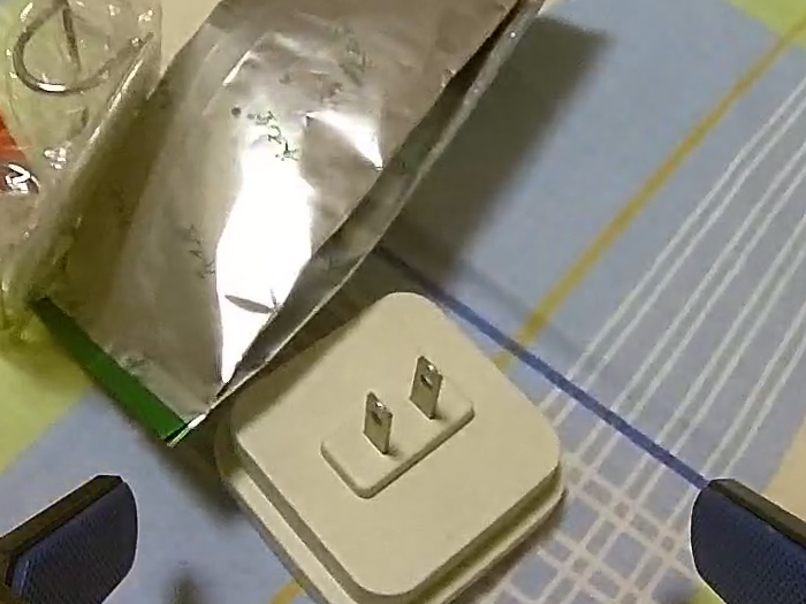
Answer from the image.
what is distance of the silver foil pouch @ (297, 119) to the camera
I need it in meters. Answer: around 0.184 meters
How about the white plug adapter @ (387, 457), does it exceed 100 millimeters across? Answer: no
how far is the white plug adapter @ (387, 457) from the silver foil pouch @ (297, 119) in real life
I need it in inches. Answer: around 2.9 inches
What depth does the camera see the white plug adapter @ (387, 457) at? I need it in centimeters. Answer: around 16.4 centimeters
